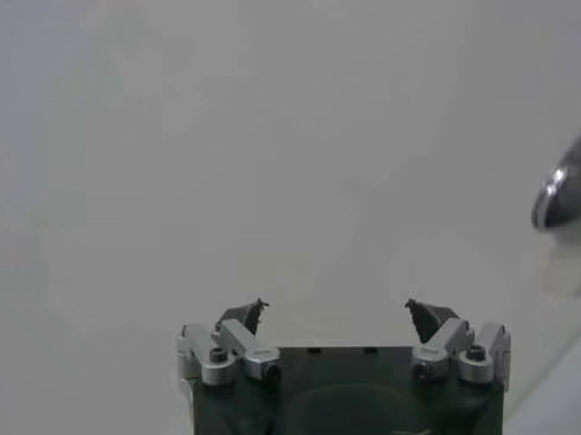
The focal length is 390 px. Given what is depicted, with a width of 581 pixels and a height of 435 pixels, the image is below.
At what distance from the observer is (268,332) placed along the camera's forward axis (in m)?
0.657

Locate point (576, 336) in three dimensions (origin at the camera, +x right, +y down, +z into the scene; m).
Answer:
(0.436, 0.181, 0.559)

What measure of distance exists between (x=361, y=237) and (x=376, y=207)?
5.5 cm

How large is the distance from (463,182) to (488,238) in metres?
0.097

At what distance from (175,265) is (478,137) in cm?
54.8

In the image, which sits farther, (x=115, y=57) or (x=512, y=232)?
(x=115, y=57)

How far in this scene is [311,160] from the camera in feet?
2.161

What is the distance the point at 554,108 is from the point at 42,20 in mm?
916

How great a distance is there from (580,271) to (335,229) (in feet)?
1.287

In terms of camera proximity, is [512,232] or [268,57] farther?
[268,57]

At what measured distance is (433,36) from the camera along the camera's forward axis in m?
0.624

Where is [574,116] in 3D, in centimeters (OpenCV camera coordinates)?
(44.0, -15.7, 57.1)

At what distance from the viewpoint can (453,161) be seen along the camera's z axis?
0.612 meters

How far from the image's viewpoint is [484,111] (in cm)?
60.3

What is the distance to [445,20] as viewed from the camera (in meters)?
0.620

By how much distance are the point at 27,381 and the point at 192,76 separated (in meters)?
0.603

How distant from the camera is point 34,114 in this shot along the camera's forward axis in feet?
2.431

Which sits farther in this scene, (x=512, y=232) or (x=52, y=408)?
(x=52, y=408)

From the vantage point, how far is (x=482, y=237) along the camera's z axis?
0.599 meters

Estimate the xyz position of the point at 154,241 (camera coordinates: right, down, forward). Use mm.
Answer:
(-236, 43, 695)

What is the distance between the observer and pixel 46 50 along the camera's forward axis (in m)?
0.749
